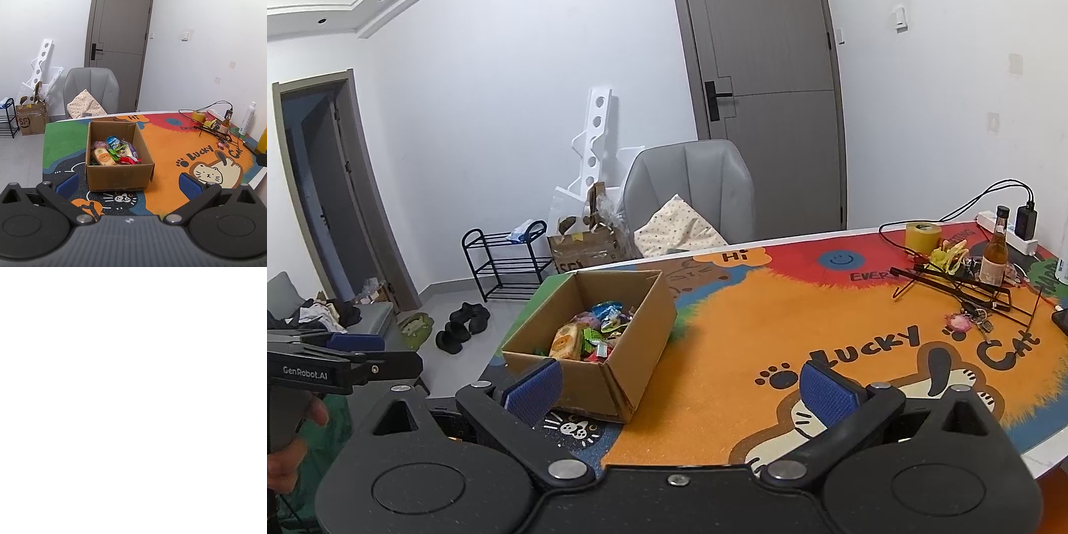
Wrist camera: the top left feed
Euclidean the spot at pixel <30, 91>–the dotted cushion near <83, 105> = 91.5cm
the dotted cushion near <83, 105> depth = 114.5cm
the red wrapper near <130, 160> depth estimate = 38.1cm
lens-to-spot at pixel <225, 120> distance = 74.0cm
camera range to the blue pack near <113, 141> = 45.5cm
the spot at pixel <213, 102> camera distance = 113.9cm
